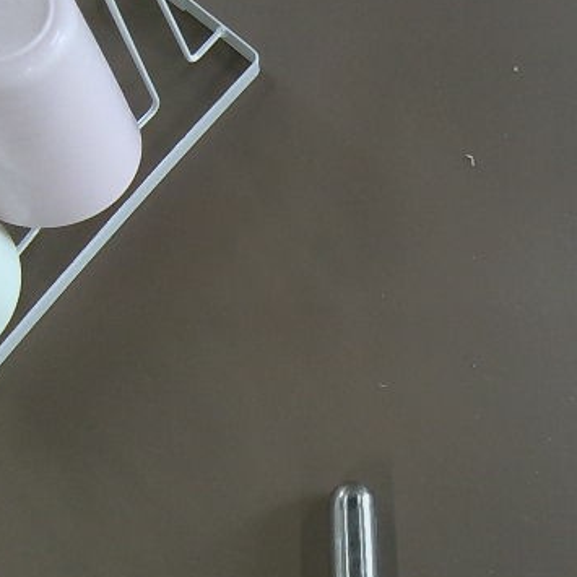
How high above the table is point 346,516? Its height is 1.7 centimeters.
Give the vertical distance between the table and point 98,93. Its height is 13.1 centimeters.
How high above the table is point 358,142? Its height is 0.0 centimeters.
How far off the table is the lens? It's 40.0 centimeters up.
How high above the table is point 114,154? Its height is 10.5 centimeters.
